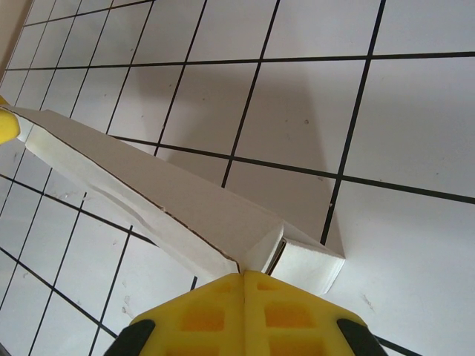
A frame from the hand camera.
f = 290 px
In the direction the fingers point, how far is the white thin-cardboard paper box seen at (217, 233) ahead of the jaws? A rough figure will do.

11mm

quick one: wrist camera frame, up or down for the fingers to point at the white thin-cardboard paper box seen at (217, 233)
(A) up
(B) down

(A) up

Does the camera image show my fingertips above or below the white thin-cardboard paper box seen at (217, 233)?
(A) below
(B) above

(A) below

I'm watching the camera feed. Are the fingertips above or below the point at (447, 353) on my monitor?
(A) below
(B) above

(B) above

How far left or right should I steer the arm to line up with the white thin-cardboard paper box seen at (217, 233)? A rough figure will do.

Left: 9mm

